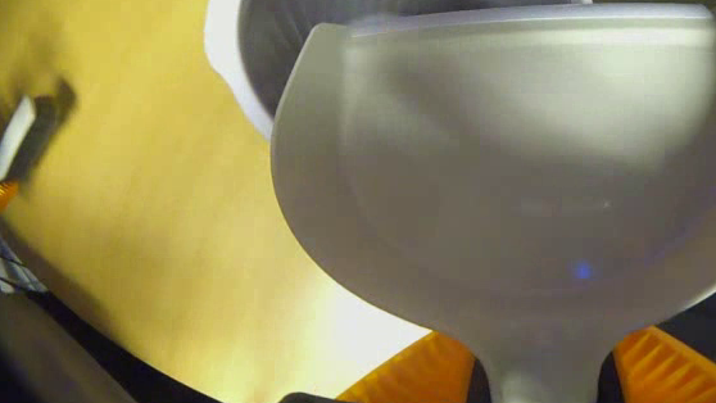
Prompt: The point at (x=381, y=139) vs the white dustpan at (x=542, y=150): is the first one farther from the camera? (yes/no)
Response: yes

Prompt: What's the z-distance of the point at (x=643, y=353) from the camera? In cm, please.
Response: 9.0

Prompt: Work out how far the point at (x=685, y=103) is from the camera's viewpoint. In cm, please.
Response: 12.5

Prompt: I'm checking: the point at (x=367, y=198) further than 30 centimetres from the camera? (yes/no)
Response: no

